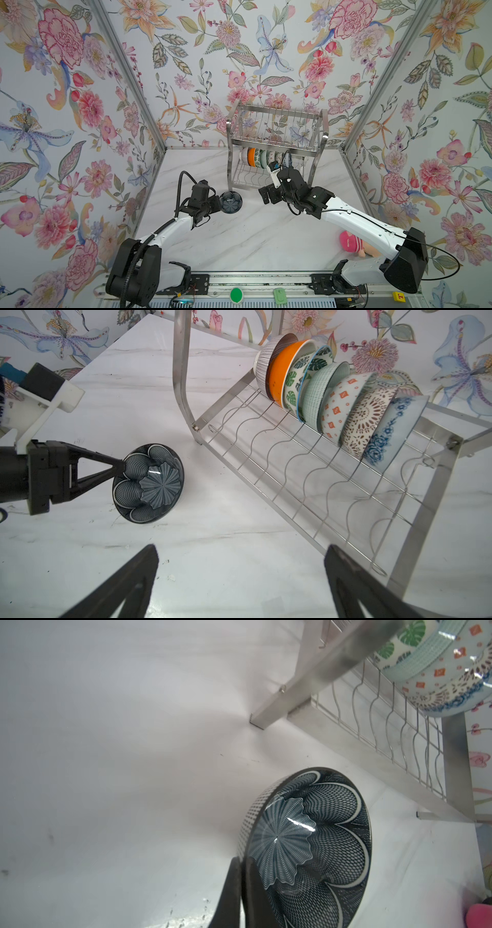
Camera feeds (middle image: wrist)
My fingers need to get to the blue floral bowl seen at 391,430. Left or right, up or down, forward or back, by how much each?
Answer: 0.207 m to the right / 0.013 m up / 0.156 m forward
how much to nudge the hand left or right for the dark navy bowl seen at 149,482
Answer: 0.153 m to the left
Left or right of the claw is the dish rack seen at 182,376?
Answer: left
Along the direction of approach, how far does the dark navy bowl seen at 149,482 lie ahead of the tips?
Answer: 0.186 m
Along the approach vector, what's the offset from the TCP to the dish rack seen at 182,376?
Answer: 0.195 m
